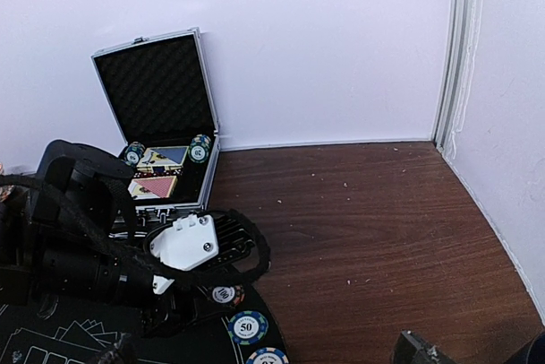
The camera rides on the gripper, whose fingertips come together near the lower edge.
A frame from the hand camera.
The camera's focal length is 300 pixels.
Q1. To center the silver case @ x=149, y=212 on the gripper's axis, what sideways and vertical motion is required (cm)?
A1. The sideways and vertical offset from the gripper's axis to the silver case @ x=149, y=212 is 17.3 centimetres left and 11.3 centimetres down.

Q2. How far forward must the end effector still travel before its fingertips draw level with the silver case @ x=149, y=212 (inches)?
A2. Looks like 12.8 inches.

